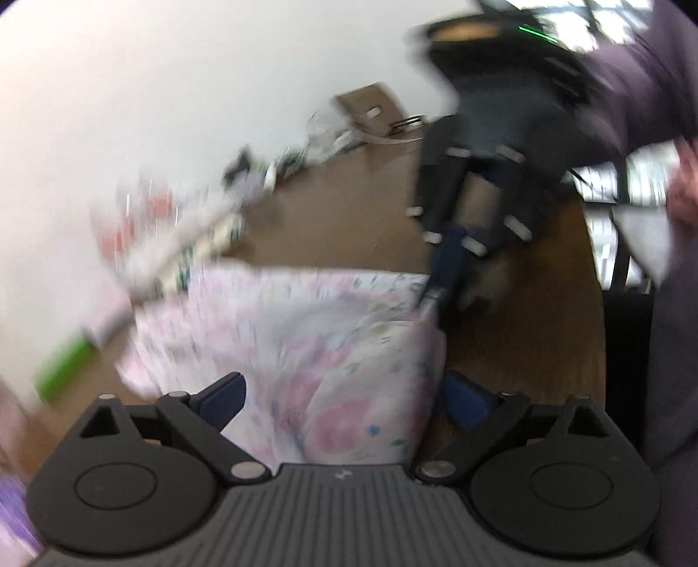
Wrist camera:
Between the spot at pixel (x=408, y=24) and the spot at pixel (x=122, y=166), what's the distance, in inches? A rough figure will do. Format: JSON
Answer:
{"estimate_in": 51}
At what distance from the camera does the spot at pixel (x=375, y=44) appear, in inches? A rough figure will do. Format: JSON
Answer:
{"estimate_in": 45}
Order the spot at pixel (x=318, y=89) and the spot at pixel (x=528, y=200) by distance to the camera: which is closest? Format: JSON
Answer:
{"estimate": "spot at pixel (x=528, y=200)"}
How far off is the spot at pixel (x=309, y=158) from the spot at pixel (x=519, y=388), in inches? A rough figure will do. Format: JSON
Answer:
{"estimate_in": 36}
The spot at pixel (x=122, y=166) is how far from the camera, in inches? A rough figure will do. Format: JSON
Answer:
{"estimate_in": 24}
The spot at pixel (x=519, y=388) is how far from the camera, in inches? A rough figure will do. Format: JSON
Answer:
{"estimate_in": 5}
